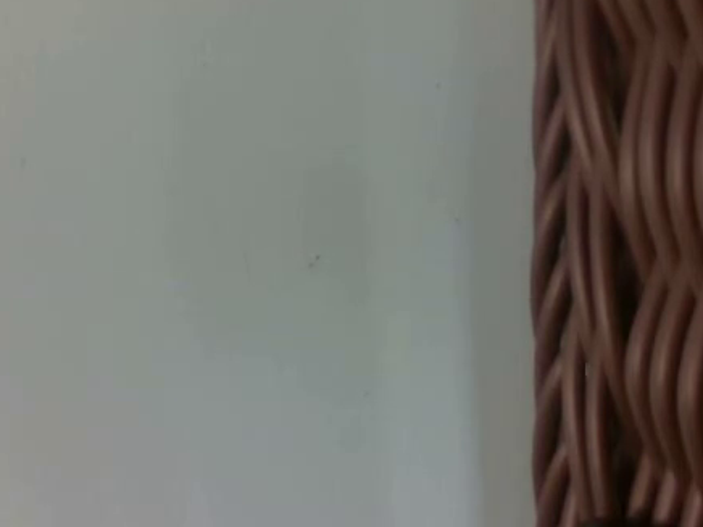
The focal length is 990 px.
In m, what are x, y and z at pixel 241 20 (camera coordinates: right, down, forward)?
(-0.026, -0.057, 0.234)

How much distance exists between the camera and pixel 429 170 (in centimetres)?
25.7

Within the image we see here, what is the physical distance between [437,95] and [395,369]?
7.1 centimetres

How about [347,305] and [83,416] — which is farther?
[347,305]

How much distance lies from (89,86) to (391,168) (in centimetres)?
7.7

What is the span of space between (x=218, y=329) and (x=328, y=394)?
0.03 metres

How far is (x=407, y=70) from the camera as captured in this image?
253 millimetres

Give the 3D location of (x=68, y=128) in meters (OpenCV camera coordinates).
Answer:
(-0.063, -0.030, 0.219)

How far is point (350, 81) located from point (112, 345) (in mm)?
87

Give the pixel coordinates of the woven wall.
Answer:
(657, 234)

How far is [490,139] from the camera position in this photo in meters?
0.26

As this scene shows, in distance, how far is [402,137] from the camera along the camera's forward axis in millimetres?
253

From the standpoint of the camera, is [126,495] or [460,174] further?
[460,174]

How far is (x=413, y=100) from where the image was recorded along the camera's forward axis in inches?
9.99

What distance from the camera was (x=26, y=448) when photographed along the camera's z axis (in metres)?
0.22

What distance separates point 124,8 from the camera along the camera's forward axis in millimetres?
223

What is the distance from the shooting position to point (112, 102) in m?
0.22
